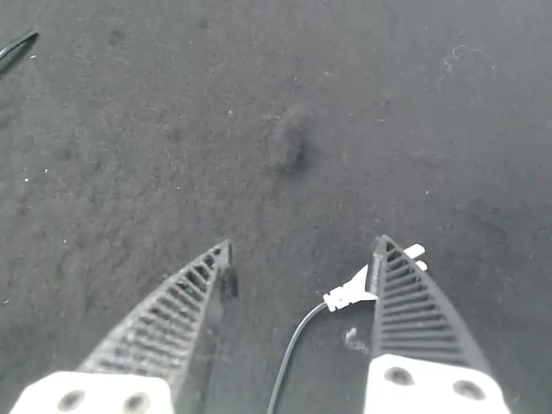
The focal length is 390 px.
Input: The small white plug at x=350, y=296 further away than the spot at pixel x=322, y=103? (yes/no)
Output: no
